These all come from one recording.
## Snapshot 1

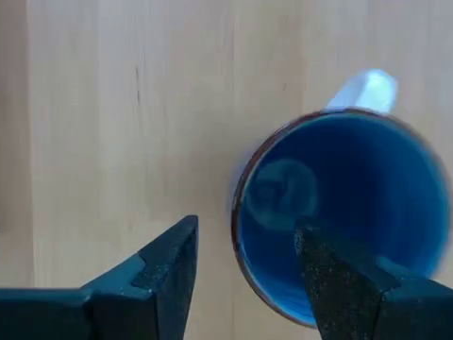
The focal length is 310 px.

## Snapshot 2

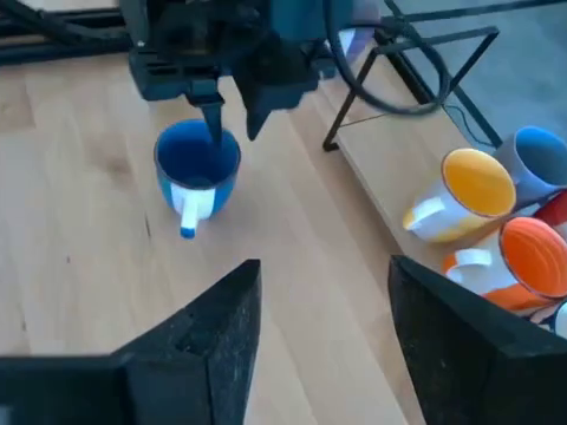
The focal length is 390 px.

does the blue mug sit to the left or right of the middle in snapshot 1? right
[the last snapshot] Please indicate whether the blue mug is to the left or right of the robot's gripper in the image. left
